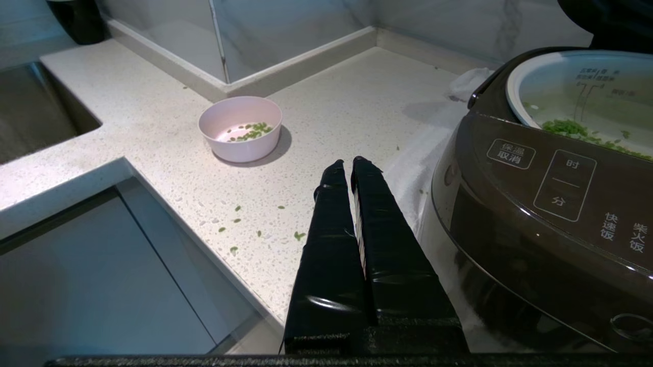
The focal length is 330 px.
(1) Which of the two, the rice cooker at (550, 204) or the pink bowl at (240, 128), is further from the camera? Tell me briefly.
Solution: The pink bowl.
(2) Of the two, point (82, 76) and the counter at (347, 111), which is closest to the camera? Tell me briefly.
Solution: I'd say the counter at (347, 111).
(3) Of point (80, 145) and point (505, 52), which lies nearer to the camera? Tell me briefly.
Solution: It's point (80, 145).
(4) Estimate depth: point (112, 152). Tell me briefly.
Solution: Its depth is about 47.9cm.
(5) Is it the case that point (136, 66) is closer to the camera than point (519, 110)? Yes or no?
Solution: no
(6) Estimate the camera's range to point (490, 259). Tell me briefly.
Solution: Looks like 16.8cm.
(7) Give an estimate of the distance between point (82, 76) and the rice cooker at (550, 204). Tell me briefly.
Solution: It comes to 80.3cm.
